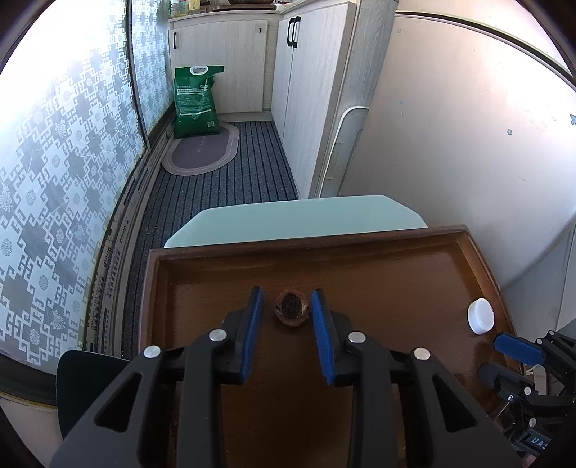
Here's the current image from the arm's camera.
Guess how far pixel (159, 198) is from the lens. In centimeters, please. 77 cm
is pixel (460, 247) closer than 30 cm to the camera yep
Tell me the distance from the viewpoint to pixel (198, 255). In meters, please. 0.12 m
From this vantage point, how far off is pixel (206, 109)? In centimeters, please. 98 cm
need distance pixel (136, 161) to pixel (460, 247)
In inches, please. 38 in
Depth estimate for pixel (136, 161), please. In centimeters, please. 68 cm
